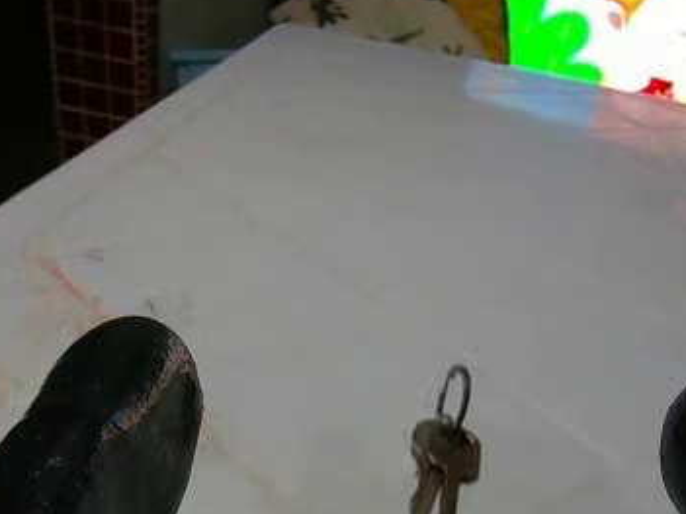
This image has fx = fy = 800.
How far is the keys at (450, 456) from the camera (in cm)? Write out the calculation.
Physical size ≈ 2.5 cm
Edge pixels: (410, 455), (479, 457)
Apparent size = √((479 - 410)² + (457 - 455)²) = 69 px
Depth = focal length × physical size / apparent size = 800 × 2.5 / 69 = 29.0 cm
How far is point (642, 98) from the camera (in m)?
0.915
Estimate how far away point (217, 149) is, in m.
0.516
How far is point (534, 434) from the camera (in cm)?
30.1
